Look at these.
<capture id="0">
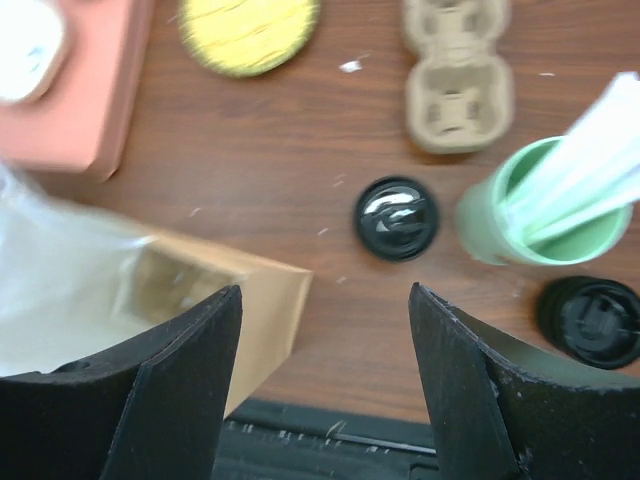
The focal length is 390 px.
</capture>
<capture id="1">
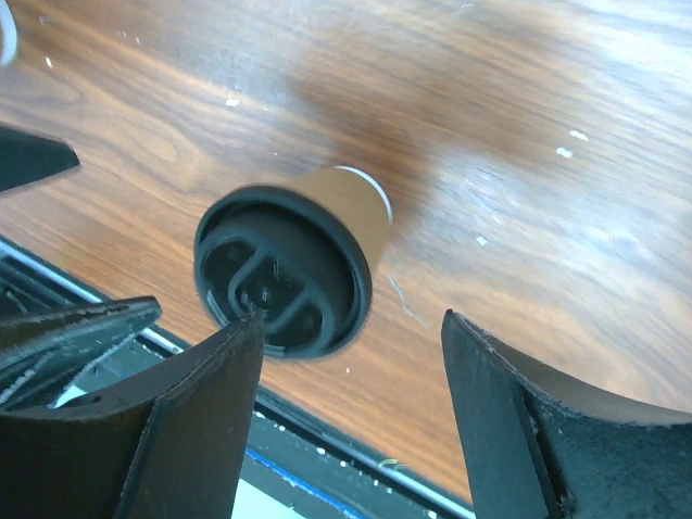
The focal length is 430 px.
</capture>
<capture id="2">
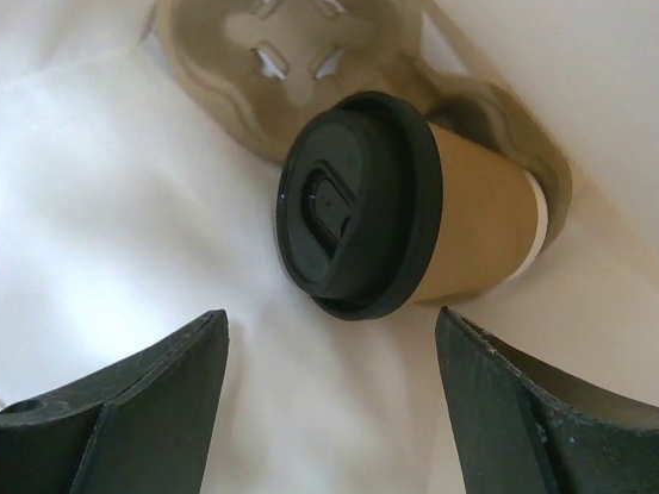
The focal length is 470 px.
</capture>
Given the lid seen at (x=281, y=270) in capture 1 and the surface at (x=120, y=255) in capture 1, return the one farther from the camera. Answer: The surface at (x=120, y=255) in capture 1.
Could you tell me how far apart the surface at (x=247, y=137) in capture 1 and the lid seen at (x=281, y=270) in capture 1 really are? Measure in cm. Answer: About 13.6cm.
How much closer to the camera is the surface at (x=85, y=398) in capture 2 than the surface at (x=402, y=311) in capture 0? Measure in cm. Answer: 40.4cm.
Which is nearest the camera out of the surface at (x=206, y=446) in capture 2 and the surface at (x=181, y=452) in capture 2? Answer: The surface at (x=181, y=452) in capture 2.
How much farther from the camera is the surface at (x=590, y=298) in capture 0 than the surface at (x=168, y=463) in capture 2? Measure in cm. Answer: 30.5cm.
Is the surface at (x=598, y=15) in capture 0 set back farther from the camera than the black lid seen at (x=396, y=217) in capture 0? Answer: Yes.
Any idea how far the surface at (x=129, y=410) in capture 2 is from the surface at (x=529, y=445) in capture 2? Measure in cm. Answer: About 6.8cm.
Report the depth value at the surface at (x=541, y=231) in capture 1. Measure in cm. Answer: About 23.4cm.
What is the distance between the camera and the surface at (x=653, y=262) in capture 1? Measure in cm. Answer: About 21.9cm.
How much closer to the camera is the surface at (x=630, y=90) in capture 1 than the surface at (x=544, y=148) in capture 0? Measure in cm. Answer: 14.6cm.
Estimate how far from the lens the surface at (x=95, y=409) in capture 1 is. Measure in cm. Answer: About 6.6cm.
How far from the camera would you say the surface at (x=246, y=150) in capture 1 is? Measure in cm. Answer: About 27.9cm.
